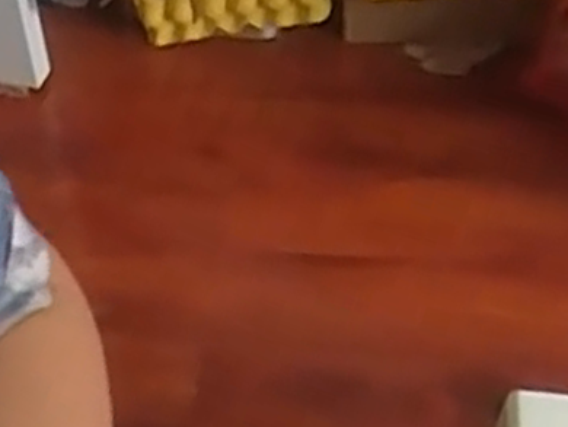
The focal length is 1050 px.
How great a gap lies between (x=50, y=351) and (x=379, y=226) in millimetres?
1085

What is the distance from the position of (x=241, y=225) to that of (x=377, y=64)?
37.1cm

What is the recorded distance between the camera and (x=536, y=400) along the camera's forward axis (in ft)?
2.199

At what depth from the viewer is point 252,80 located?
5.334 ft

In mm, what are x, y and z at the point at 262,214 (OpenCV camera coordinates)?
(-30, 2, 1444)

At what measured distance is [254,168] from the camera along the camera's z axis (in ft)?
4.950

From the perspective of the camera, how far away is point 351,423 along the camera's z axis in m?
1.155

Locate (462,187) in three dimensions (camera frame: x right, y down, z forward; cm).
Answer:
(24.4, -3.6, 147.8)

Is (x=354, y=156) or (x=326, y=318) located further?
(x=354, y=156)

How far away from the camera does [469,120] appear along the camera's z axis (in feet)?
5.093

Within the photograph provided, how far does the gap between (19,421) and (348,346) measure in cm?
94.4

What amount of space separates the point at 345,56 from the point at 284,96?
117mm

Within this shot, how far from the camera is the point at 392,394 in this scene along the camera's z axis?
1205 mm

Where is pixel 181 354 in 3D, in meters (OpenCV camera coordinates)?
(-0.126, 0.173, 1.284)

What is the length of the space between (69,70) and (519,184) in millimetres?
704

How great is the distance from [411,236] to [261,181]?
0.228 metres

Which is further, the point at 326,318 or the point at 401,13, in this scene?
the point at 401,13

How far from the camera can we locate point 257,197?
1.467 m

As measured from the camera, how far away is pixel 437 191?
4.838ft

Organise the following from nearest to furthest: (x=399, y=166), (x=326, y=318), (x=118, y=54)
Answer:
(x=326, y=318)
(x=399, y=166)
(x=118, y=54)

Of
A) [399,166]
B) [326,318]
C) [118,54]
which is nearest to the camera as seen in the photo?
[326,318]

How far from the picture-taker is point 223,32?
1.617m
